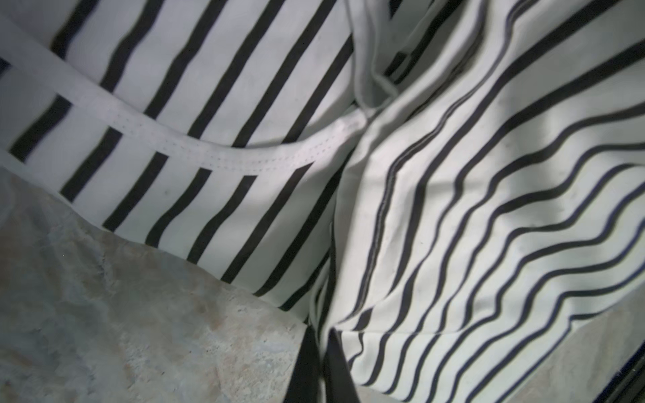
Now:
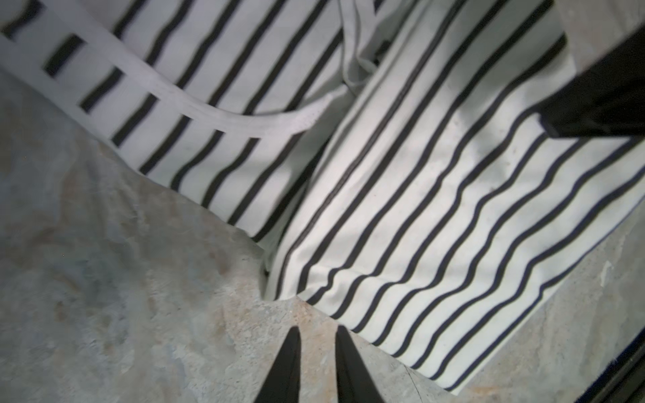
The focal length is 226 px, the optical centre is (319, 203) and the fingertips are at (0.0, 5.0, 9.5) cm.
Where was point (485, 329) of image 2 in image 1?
[513, 365]
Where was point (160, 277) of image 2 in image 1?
[138, 339]
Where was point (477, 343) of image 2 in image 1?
[503, 380]
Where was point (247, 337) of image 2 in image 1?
[246, 395]
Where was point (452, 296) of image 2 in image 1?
[477, 331]
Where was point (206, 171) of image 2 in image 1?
[191, 220]
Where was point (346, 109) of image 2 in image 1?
[359, 136]
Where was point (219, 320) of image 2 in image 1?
[213, 380]
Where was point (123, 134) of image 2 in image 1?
[78, 183]
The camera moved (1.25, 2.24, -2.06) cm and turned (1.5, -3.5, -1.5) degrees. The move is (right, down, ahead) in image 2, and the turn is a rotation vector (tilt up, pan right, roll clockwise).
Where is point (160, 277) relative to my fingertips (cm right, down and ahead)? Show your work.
Match in image 1: (138, 339)
Lens distortion: small
Without the rotation = (138, 339) rotated by (-1.5, 3.5, 1.5) degrees = (154, 336)
Disparity in y = 336 - 277 = 59 px
Pixels from centre = 336 - 203 = 133 px
Depth = (focal length * move down - pixels from centre * move ahead) / disparity = (226 * 2.24 - 133 * (-2.06)) / 59 = (506.24 - (-273.98)) / 59 = 780.22 / 59 = 13.2 cm
Right of the camera ≈ -9.3 cm
Down from the camera ≈ 4.0 cm
Offset = (right, down, depth) - fingertips = (-9.3, 4.0, 13.2) - (0.0, 5.0, 9.5) = (-9.3, -1.0, 3.7) cm
Between the fingers? no
